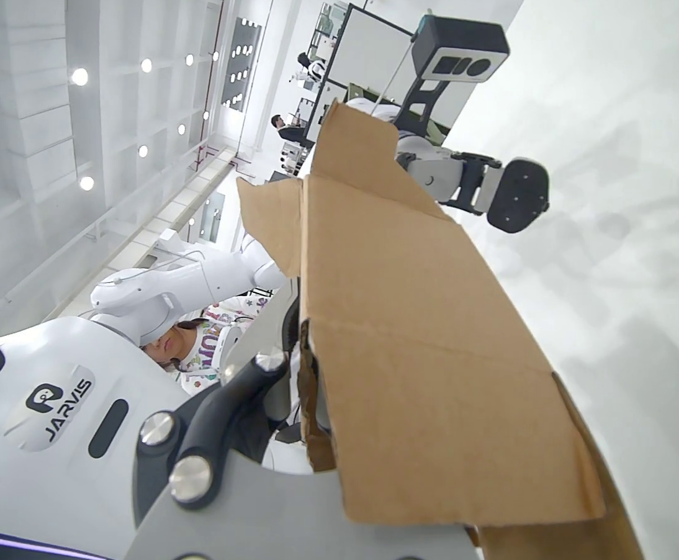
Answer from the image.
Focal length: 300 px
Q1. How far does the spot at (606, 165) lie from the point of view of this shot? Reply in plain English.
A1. 27.0 cm from the camera.

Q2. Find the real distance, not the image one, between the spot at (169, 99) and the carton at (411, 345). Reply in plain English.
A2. I get 682.9 cm.

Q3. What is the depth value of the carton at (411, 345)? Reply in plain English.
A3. About 7.5 cm.

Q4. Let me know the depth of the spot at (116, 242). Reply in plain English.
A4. That's 491.7 cm.

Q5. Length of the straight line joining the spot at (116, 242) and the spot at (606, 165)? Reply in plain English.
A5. Roughly 634.0 cm.

